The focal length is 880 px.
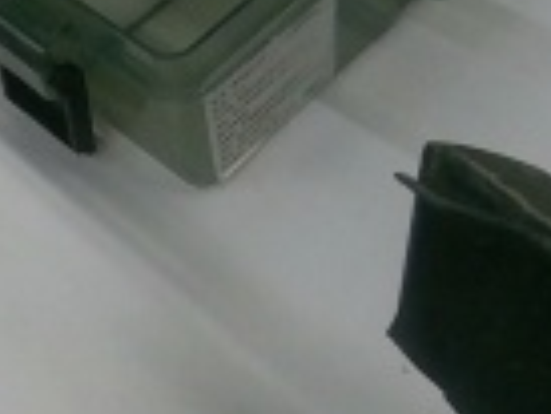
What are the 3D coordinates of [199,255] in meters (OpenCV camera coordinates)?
(-0.015, 0.009, 0.171)

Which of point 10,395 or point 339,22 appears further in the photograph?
point 339,22

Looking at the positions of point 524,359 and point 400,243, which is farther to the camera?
point 400,243

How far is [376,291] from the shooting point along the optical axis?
0.549 feet

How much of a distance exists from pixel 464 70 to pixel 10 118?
0.322 feet

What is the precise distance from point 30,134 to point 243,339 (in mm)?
69

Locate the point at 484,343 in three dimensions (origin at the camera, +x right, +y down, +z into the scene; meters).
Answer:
(0.021, 0.014, 0.098)

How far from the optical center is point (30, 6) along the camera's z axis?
16.7 cm

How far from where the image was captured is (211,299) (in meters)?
0.166

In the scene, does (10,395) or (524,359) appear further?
(10,395)

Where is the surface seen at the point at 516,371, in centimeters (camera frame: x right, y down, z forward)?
(2.3, 1.6, 9.4)

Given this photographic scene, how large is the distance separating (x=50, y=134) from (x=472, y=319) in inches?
4.49

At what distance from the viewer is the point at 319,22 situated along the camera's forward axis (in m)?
0.174

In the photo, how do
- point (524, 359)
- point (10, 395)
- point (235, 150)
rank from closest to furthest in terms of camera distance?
point (524, 359) → point (10, 395) → point (235, 150)

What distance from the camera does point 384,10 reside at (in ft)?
0.635

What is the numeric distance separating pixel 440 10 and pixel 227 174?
0.209ft

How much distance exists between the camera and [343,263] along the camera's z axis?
6.71 inches

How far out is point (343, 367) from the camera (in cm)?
15.8

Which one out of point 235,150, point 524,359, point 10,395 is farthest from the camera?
point 235,150

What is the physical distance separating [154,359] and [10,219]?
4.6 cm

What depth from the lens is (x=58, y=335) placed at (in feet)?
0.528

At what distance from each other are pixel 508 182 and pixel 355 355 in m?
0.067

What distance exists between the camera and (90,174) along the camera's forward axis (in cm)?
18.3
